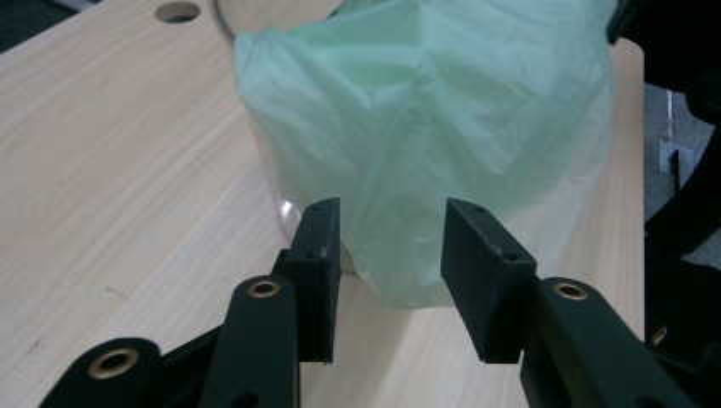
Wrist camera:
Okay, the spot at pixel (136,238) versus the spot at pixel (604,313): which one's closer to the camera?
The spot at pixel (604,313)
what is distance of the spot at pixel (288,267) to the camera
7.7cm
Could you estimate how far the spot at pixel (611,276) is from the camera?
27.2cm
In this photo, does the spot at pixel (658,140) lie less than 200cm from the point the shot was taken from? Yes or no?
Yes
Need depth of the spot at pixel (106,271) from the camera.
24.4cm
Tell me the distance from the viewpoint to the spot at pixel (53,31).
38.5cm
